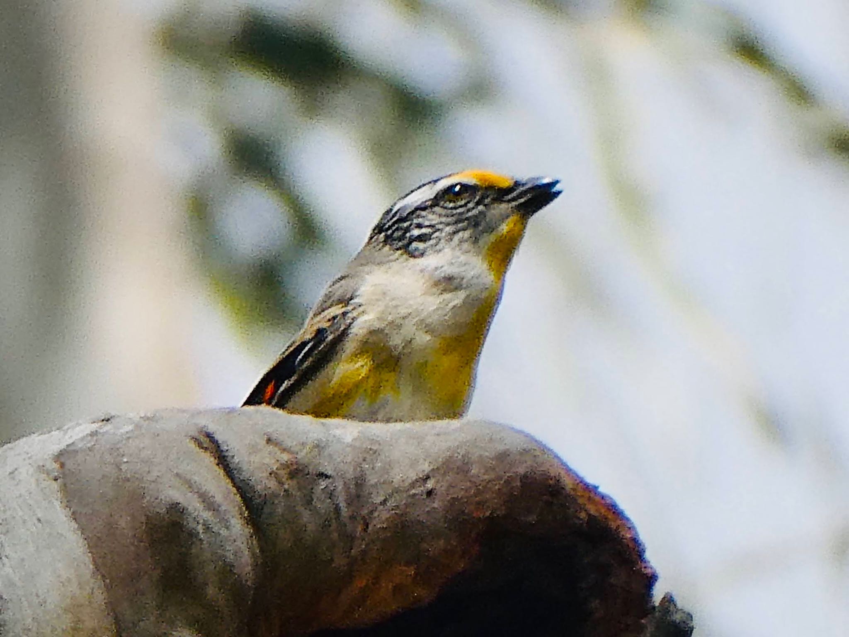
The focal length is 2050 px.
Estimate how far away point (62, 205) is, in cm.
42.2
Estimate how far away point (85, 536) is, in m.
0.265
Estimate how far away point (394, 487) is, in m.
0.291
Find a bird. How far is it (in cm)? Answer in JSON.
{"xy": [411, 305], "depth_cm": 40.0}
